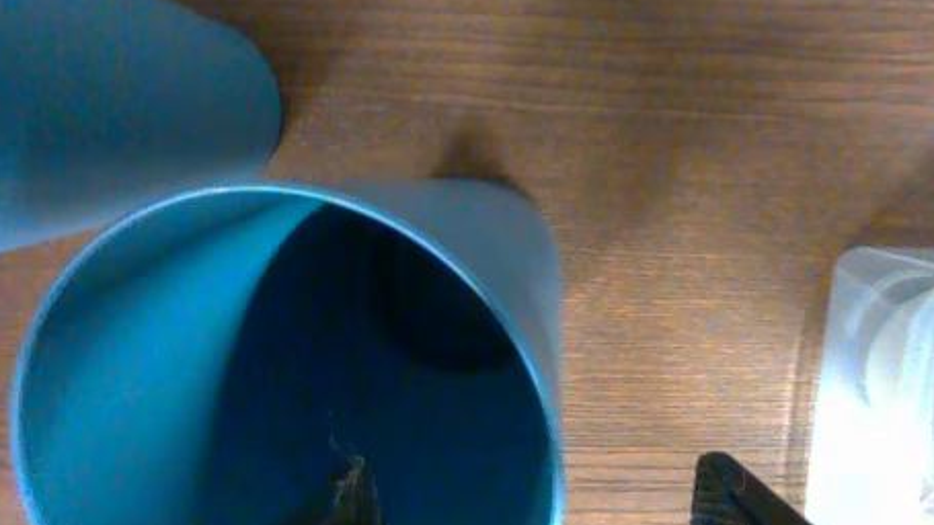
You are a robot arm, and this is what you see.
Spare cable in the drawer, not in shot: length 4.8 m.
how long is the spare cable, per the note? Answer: The spare cable is 4.8 m long.
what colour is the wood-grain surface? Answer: brown
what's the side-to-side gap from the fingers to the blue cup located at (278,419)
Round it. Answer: left 3in
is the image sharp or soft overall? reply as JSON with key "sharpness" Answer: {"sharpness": "soft"}
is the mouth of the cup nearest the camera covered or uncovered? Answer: uncovered
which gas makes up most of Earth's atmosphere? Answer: nitrogen
